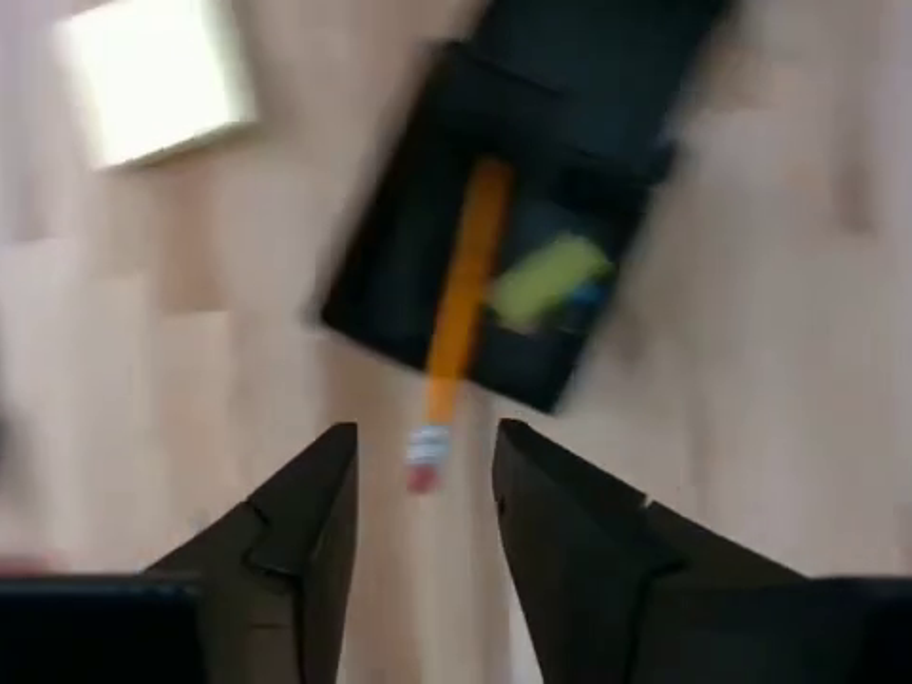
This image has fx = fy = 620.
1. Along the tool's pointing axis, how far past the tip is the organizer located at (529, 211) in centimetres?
19.6 cm
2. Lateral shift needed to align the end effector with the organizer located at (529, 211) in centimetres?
5.9 cm right
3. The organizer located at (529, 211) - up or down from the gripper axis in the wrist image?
Up
